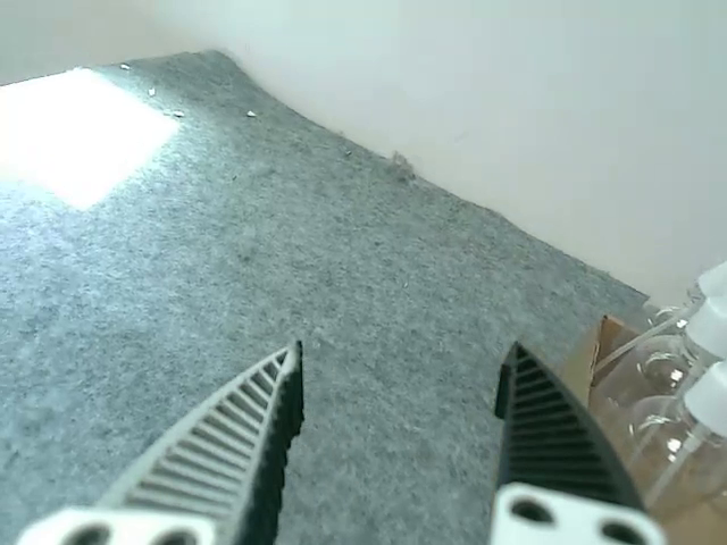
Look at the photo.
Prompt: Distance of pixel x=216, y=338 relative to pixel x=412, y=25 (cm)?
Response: About 33.6 centimeters

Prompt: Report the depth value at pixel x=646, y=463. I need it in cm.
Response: About 20.2 centimeters

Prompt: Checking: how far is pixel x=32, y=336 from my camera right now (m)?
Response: About 0.274 meters

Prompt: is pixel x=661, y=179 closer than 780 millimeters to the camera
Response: Yes

